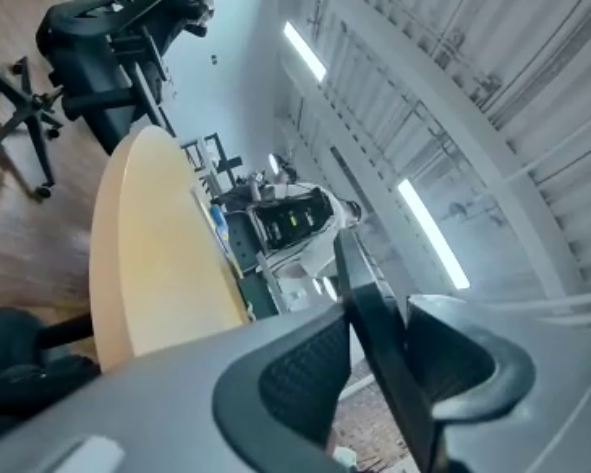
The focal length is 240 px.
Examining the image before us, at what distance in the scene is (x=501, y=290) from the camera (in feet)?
7.63

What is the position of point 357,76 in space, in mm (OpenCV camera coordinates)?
(888, -2193, 2892)

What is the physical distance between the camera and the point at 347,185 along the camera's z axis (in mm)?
4336

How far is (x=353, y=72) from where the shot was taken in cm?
289.3

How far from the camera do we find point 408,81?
1876 mm

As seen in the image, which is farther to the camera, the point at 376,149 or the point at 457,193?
the point at 376,149

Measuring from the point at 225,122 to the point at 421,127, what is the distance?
4.24m

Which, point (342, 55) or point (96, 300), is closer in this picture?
point (96, 300)

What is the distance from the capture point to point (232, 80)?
408.9 centimetres

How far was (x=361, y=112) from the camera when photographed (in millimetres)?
3200

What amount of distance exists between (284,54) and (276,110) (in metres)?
1.52

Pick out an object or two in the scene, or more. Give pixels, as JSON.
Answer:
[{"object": "keyboard", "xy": [400, 407]}]

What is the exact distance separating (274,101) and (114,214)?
586.8 centimetres

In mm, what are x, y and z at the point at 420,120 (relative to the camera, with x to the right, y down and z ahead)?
(1417, -1247, 2363)

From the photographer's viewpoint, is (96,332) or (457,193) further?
(457,193)

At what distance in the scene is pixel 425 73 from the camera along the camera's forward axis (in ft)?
5.69

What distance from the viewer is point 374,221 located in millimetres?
4087

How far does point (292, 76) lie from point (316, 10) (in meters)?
1.36
